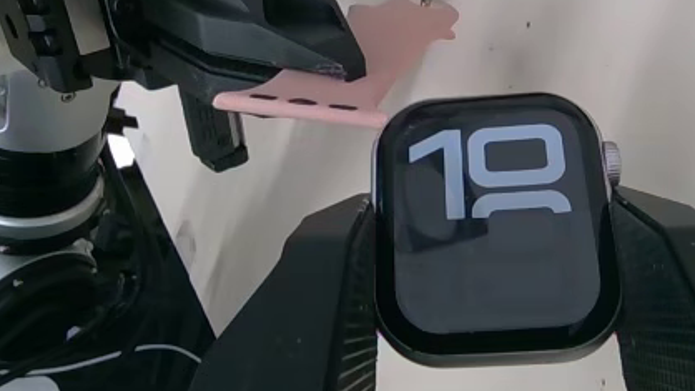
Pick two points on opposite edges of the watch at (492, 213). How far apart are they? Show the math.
Physical size ≈ 3.9 cm
Edges: (485, 98), (503, 363)
Apparent size = √((503 − 485)² + (363 − 98)²) = 266 px
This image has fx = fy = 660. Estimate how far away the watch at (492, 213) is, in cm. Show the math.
Distance from the camera = focal length × physical size ÷ apparent size = 660 × 3.9 ÷ 266 = 9.7 cm
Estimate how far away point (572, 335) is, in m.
0.087
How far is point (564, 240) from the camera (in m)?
0.092
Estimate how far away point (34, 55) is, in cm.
15.4
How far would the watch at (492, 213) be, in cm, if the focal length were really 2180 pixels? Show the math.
Distance from the camera = focal length × physical size ÷ apparent size = 2180 × 3.9 ÷ 266 = 32.0 cm
